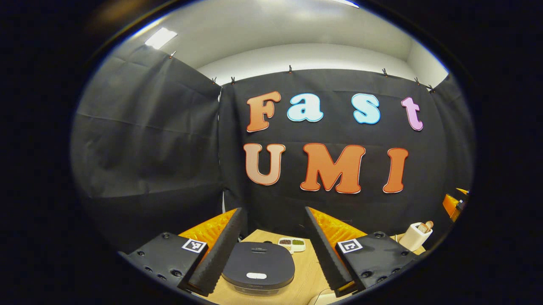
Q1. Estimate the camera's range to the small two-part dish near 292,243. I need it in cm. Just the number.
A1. 63.1

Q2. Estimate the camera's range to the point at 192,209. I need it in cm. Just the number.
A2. 74.3

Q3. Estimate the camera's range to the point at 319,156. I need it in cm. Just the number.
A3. 73.3

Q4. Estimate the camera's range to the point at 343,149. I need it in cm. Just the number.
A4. 67.9

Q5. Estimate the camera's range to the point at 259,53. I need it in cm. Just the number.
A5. 125.8

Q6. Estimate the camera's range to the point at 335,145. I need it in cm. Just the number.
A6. 70.5

